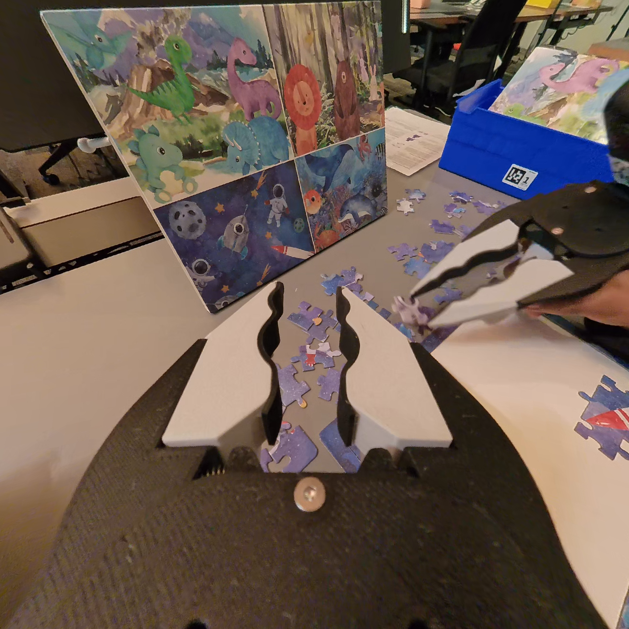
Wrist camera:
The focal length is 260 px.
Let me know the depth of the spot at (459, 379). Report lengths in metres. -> The camera is 0.25m from the spot at (459, 379).
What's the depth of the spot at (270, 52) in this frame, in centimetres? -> It's about 23cm away.
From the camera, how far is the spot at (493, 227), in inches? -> Estimated at 9in.
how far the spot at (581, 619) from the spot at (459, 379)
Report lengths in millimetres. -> Looks like 237mm.
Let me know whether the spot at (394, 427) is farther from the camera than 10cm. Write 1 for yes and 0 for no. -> 0
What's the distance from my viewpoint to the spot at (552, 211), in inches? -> Somewhere near 8in.
